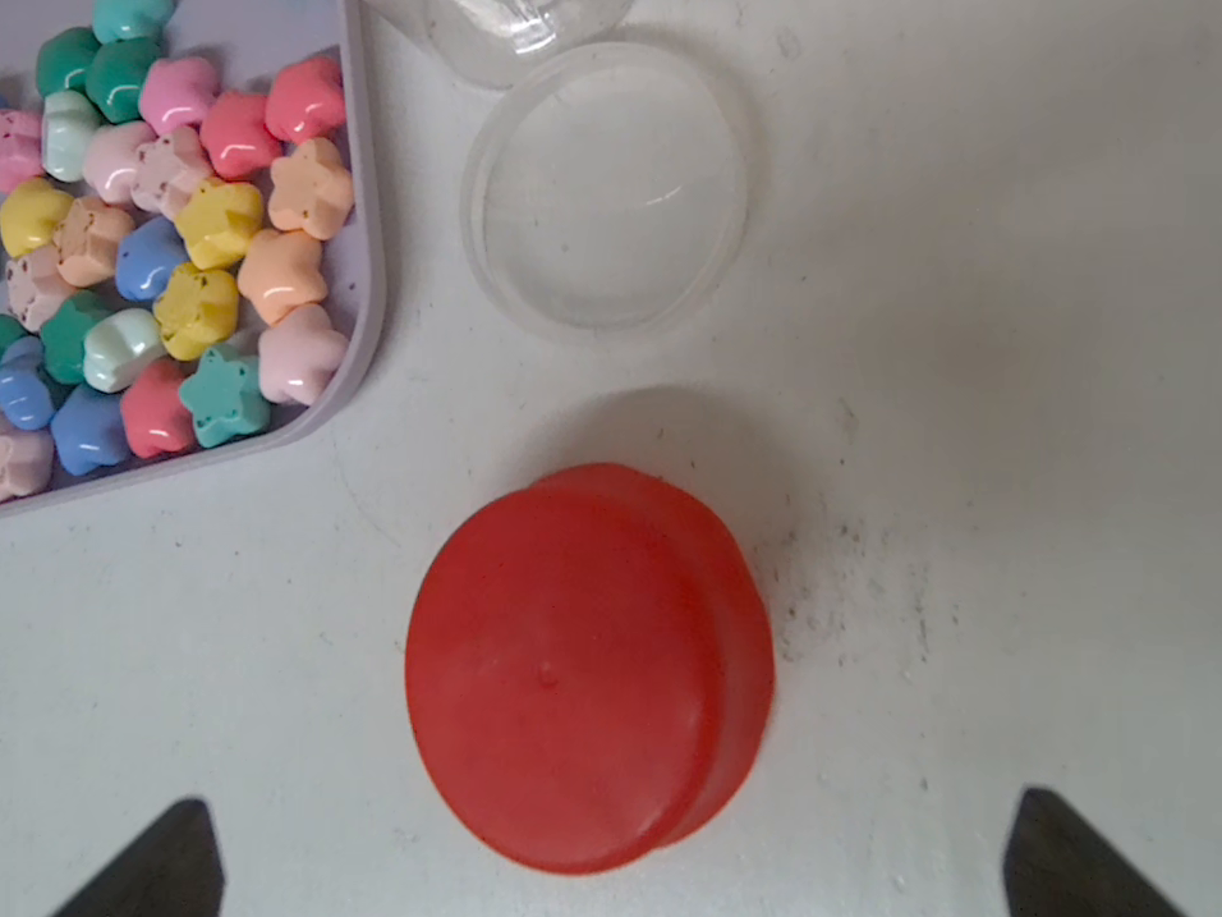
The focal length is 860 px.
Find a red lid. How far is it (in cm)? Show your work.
Location: (591, 642)
Edge pixels: (418, 745), (757, 595)
Size in pixels = √((757 − 418)² + (745 − 595)²) = 371 px
Physical size ≈ 7.1 cm
Distance from the camera = focal length × physical size ÷ size in pixels = 860 × 7.1 ÷ 371 = 16.5 cm
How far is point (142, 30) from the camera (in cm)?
25.2
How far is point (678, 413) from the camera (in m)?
0.19
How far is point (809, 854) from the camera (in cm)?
16.7
